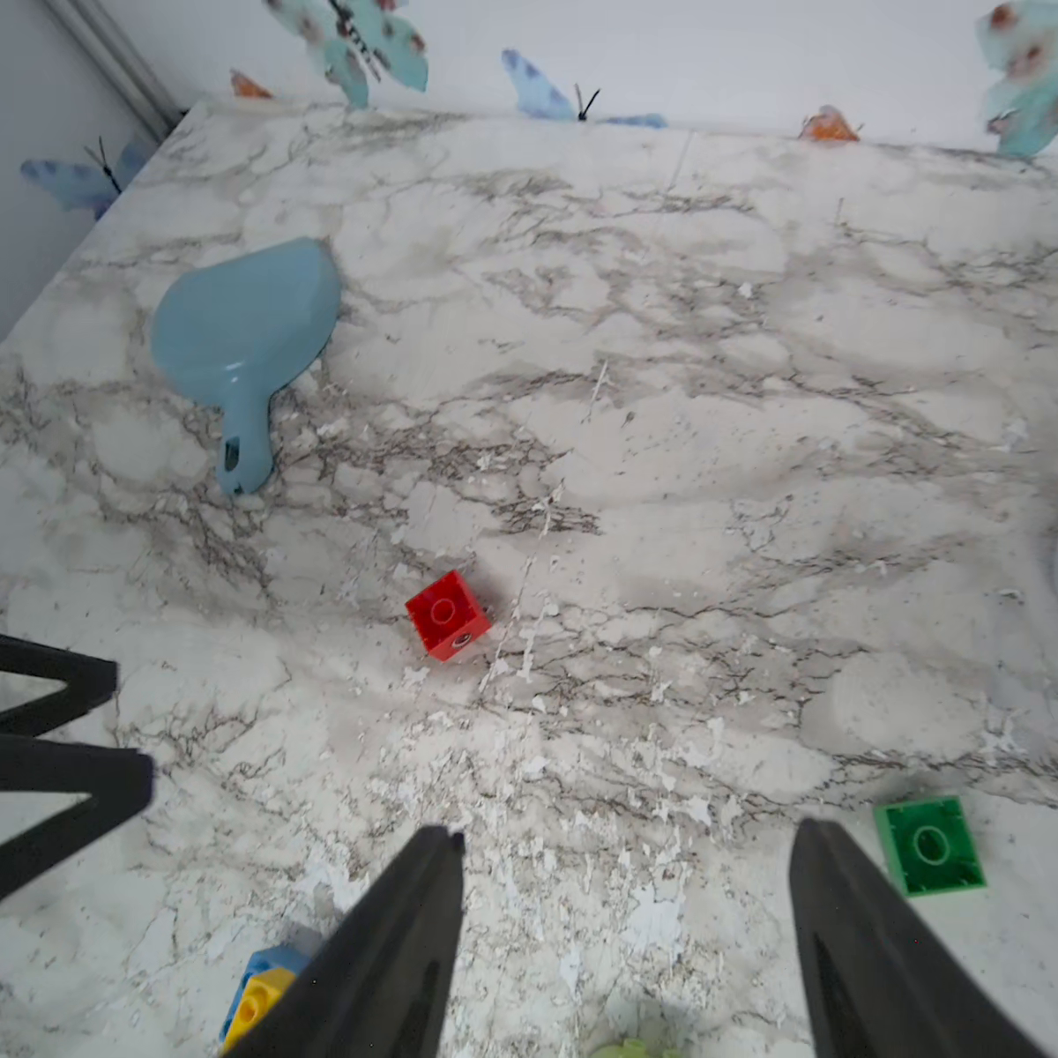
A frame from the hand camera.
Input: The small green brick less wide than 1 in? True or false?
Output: false
